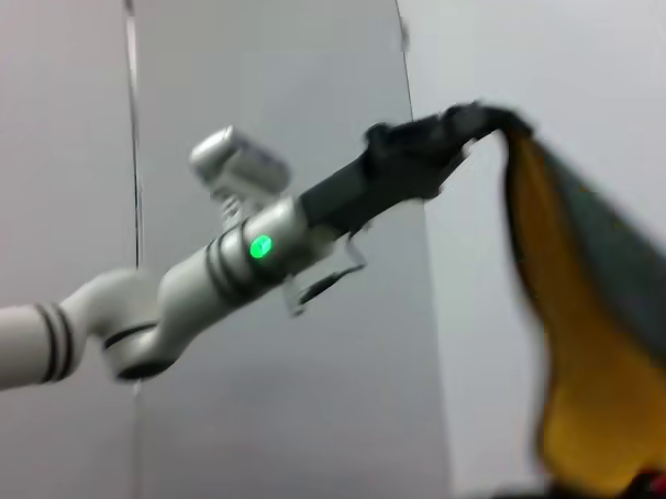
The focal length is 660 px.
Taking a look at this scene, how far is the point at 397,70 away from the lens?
3.266 feet

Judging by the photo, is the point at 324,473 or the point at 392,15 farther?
the point at 392,15

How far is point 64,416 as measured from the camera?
65.7 cm

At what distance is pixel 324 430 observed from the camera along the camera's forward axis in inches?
30.32

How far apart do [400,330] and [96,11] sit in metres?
0.55

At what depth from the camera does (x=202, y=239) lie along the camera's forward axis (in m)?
0.79

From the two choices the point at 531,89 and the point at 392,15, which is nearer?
the point at 531,89

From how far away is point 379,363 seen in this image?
824 millimetres

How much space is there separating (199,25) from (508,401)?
2.004 feet

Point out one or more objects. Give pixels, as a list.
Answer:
- towel (580, 345)

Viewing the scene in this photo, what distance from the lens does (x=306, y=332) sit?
0.80 m

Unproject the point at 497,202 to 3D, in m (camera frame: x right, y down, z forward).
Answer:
(0.202, -0.057, 0.817)

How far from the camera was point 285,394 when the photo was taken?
76.3cm

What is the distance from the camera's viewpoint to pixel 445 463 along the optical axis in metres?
0.82

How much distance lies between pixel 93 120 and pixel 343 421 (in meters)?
0.46

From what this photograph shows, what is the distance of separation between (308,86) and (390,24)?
0.639ft

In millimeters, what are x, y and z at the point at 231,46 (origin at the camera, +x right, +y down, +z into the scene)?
(-134, -269, 886)
